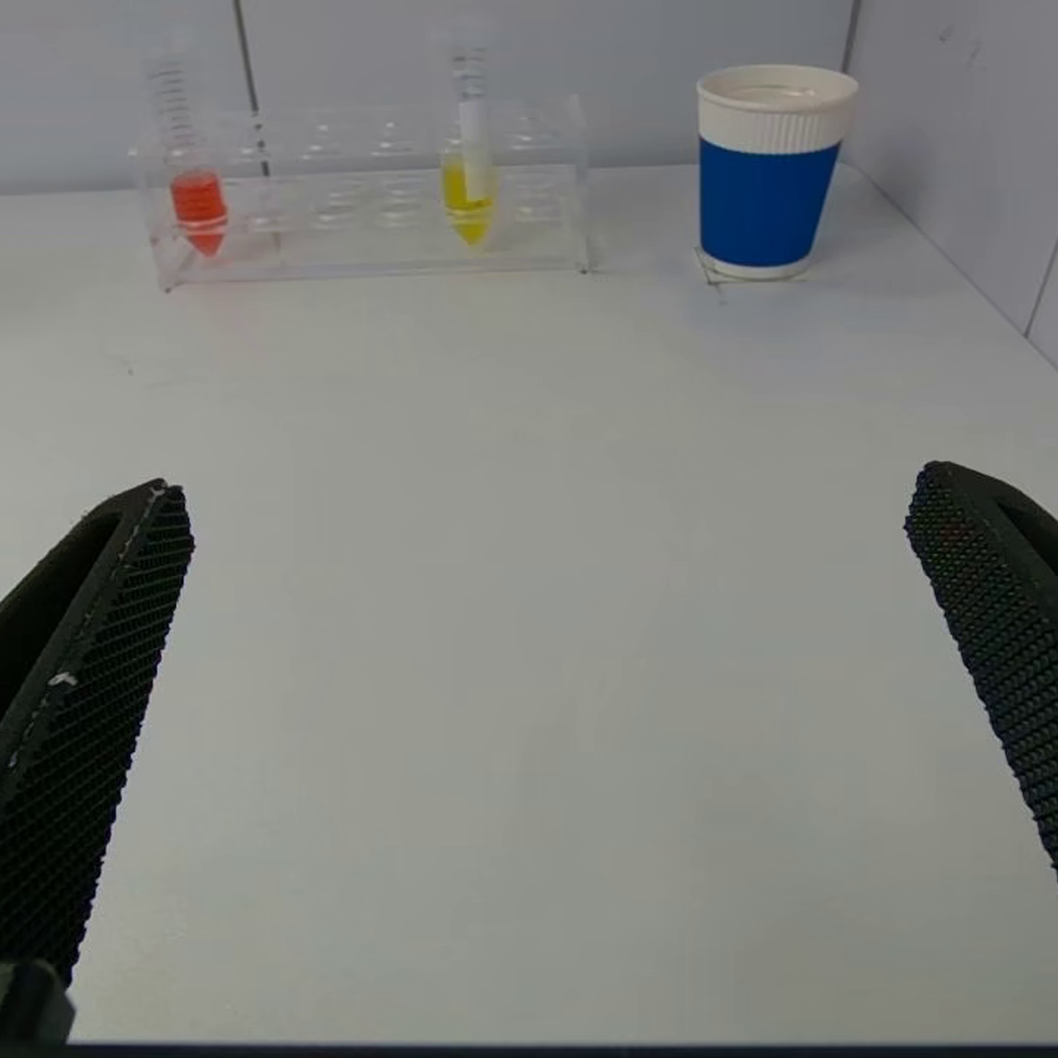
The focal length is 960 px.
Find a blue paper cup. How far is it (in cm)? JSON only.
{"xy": [772, 108], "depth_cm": 44.0}
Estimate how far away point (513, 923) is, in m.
0.228
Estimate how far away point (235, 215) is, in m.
0.514
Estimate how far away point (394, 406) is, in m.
0.417
